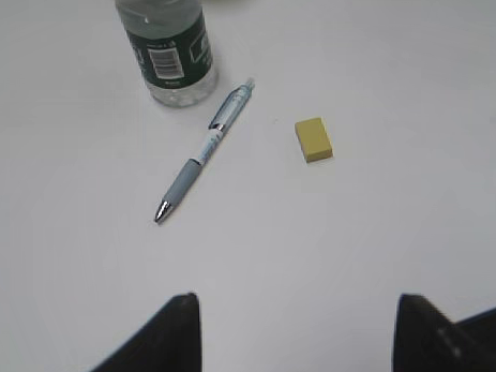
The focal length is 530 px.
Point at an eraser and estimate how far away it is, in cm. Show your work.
Location: (311, 132)
Edge pixels: (301, 144), (326, 135)
Apparent span = √((326 − 301)² + (144 − 135)²) = 27 px
True span ≈ 2.1 cm
Depth = focal length × true span ÷ apparent span = 530 × 2.1 ÷ 27 = 41.2 cm
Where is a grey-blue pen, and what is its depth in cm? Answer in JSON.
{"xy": [239, 97], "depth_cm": 43.7}
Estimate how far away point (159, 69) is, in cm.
39.8
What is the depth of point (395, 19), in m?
0.48
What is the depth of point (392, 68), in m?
0.45
